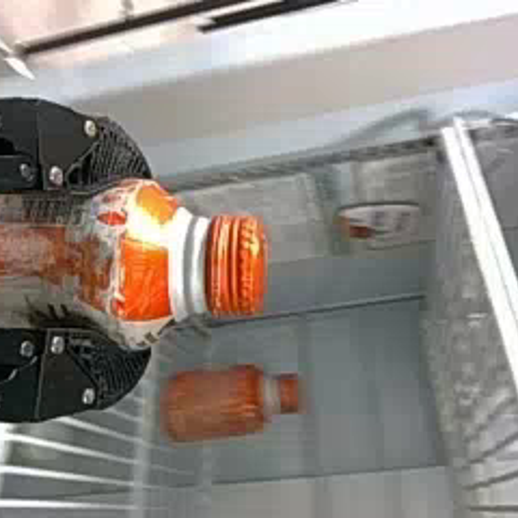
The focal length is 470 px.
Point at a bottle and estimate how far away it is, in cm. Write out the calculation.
Position in the image: (221, 404)
Edges: (163, 410), (298, 392)
Span in the image = √((298 - 163)² + (410 - 392)²) = 136 px
Physical span ≈ 12.6 cm
Distance from the camera = focal length · physical span / span in the image = 470 · 12.6 / 136 = 43.5 cm
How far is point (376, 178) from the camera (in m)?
0.369
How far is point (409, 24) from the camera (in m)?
0.265
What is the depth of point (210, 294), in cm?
15.2
